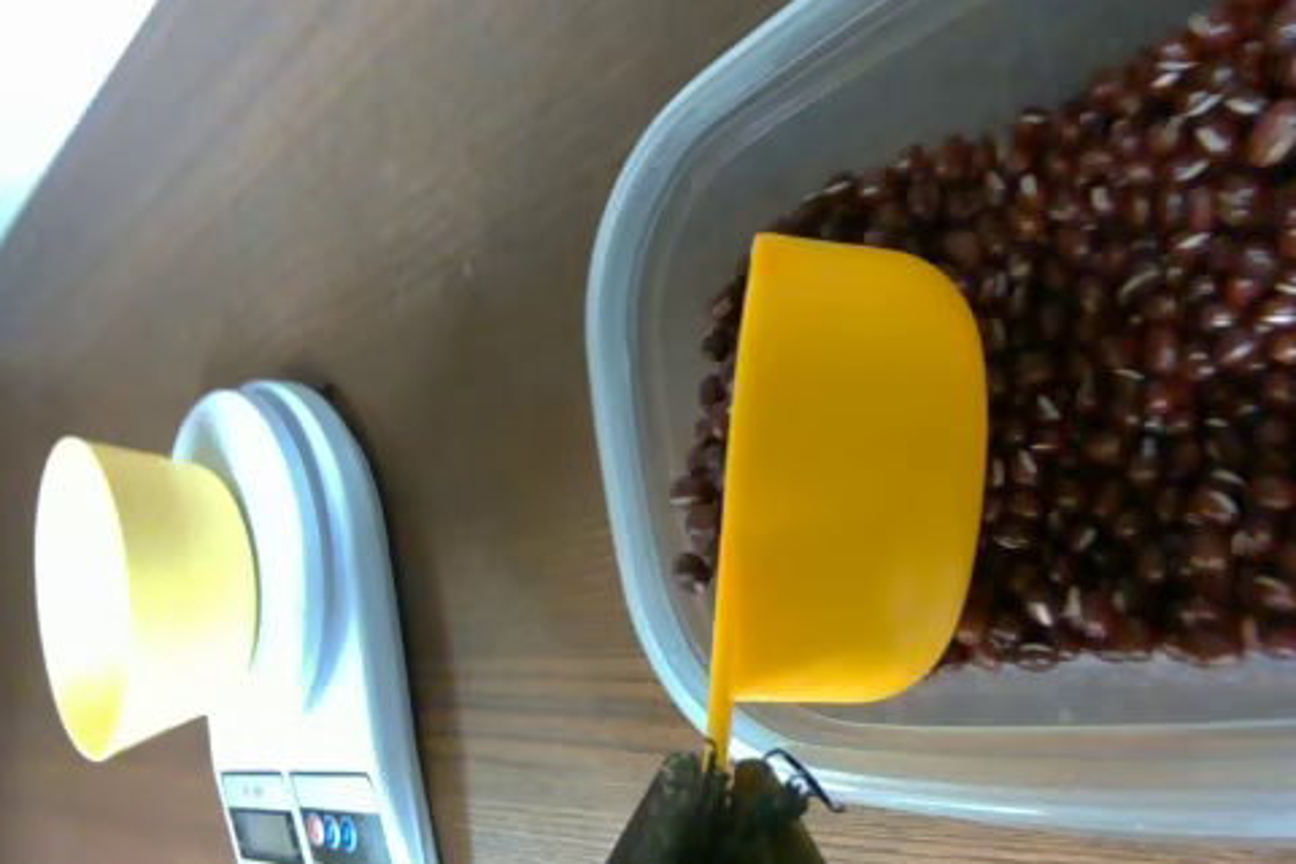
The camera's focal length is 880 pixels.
the white scale depth value (cm) = 34
the yellow scoop near (857, 425) len (cm) = 6
measured distance the yellow scoop near (857, 425) to the white scale near (317, 768) (cm) = 32
the yellow scoop near (857, 425) distance to camera (cm) = 10
